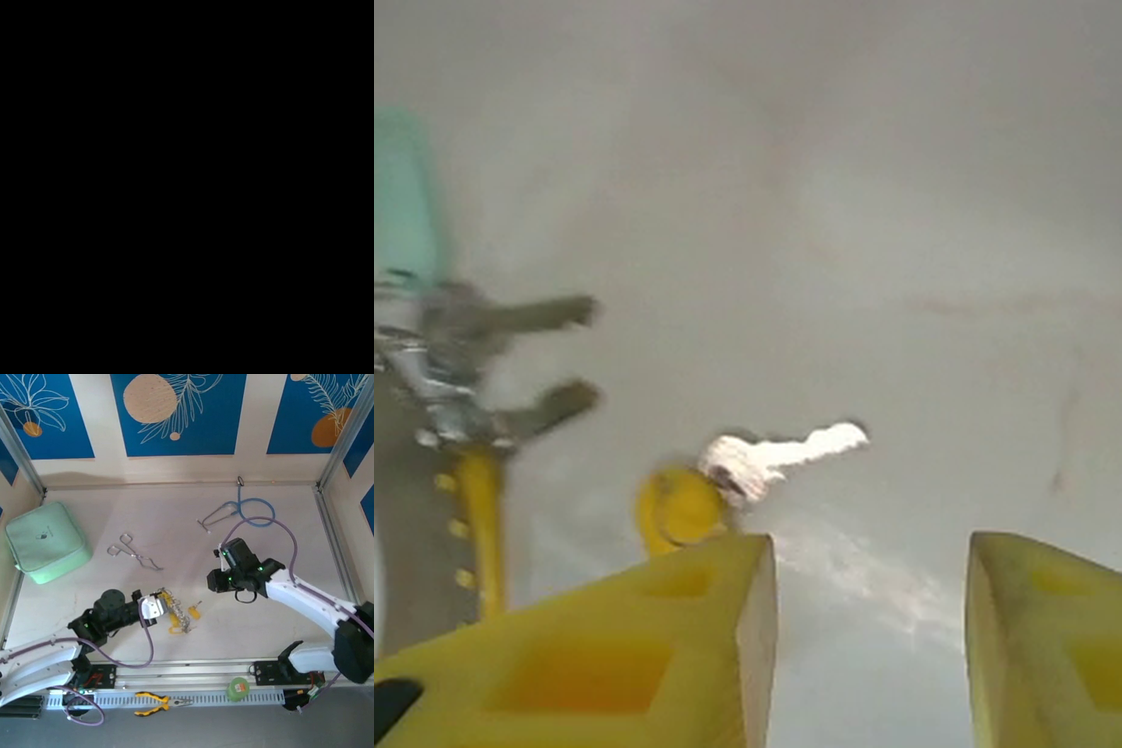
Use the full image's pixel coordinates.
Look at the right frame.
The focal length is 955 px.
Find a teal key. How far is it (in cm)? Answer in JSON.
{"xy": [399, 201], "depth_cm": 24.0}
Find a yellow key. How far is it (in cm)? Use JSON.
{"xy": [677, 509], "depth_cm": 21.2}
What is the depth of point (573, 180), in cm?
22.1
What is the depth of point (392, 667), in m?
0.07
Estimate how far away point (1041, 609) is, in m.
0.07
